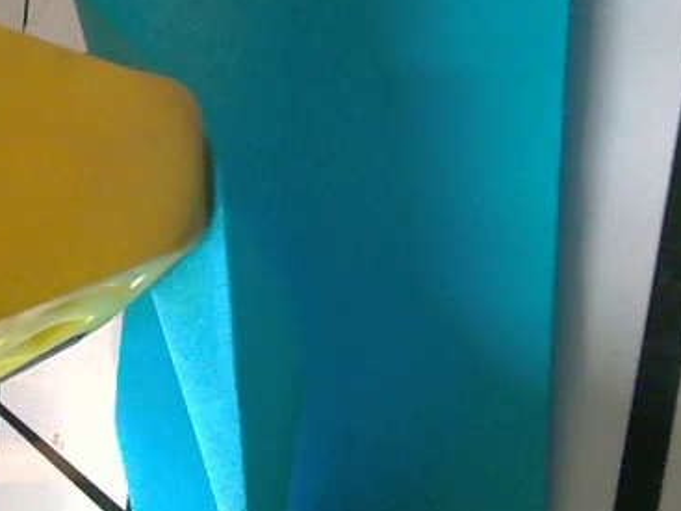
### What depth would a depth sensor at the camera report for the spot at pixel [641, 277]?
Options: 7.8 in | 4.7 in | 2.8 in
2.8 in

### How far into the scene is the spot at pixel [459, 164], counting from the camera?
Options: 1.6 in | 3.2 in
3.2 in

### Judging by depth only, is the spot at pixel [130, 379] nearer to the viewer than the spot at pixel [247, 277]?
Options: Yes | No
No

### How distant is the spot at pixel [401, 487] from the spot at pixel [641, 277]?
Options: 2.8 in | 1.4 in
1.4 in

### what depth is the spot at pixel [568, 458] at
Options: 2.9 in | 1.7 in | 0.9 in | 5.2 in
2.9 in

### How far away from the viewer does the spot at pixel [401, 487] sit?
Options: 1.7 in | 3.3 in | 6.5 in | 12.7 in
3.3 in

